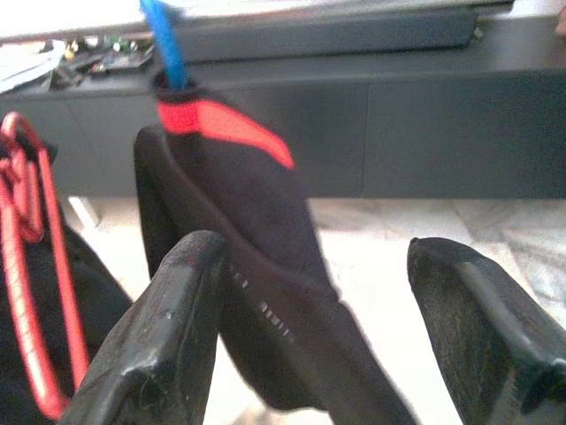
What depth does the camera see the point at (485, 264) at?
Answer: Looking through the camera, the point at (485, 264) is about 3.0 in away.
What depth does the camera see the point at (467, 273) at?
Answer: Looking through the camera, the point at (467, 273) is about 2.9 in away.
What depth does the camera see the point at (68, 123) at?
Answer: Looking through the camera, the point at (68, 123) is about 36.6 in away.
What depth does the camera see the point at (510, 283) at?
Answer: Looking through the camera, the point at (510, 283) is about 2.8 in away.
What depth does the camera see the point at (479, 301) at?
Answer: Looking through the camera, the point at (479, 301) is about 2.7 in away.
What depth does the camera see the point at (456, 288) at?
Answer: Looking through the camera, the point at (456, 288) is about 3.0 in away.
